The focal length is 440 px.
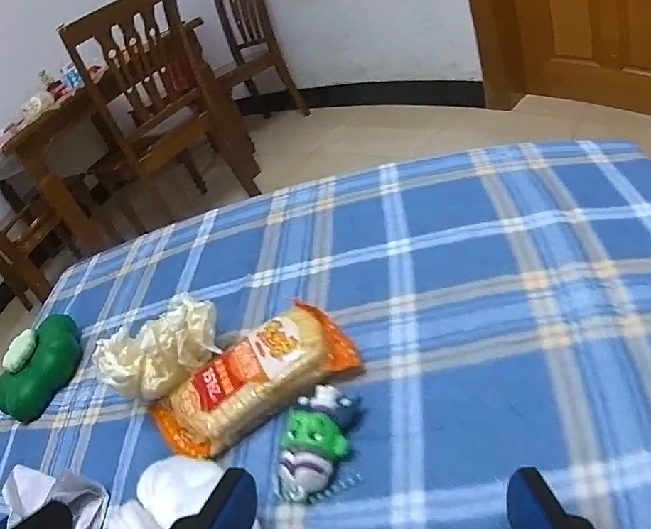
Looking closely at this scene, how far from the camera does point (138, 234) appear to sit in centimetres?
168.9

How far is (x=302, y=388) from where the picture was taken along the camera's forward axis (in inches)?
7.28

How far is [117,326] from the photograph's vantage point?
11.85 inches

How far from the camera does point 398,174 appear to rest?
31.3 cm

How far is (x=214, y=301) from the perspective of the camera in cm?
27.5

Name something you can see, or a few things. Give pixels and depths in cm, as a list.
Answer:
- white cloth [165, 494]: 13.5 cm

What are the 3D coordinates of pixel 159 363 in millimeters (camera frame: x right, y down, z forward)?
(-81, 44, 196)

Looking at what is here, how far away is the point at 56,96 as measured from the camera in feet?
4.946

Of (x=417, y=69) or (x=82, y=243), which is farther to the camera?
(x=417, y=69)

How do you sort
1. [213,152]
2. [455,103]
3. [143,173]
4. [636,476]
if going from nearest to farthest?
[636,476] → [143,173] → [455,103] → [213,152]

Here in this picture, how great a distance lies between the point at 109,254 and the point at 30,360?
155mm

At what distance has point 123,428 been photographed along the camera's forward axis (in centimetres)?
22.0

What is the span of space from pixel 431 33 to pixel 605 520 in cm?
188.0

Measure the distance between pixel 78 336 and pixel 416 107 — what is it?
185.6cm

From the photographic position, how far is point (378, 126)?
1838 mm

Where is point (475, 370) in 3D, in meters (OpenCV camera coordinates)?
(0.063, 0.043, 0.170)

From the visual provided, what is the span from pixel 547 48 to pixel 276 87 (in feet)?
4.630

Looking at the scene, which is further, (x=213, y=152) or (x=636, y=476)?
(x=213, y=152)
